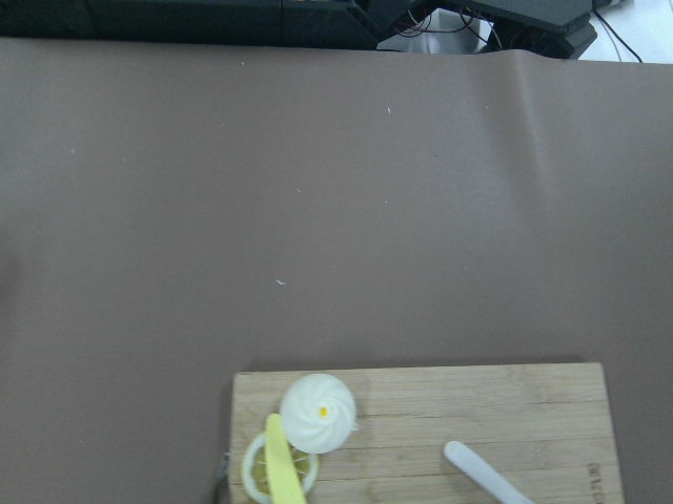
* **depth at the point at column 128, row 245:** 33 cm
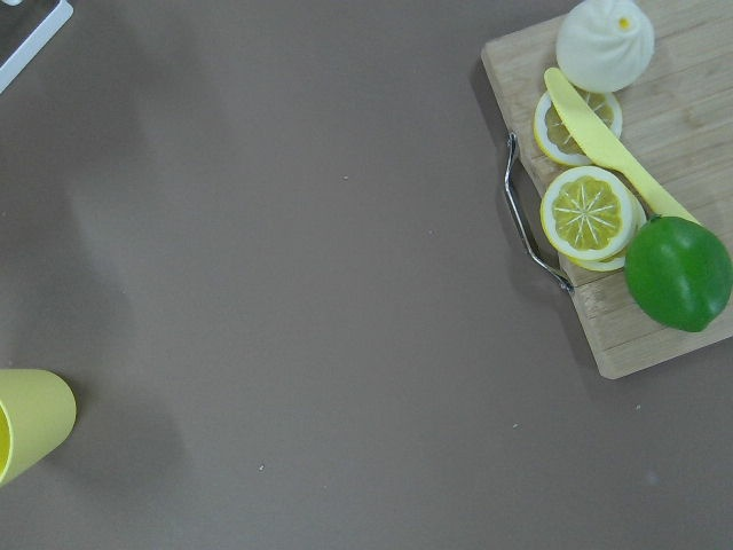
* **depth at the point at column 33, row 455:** 31 cm
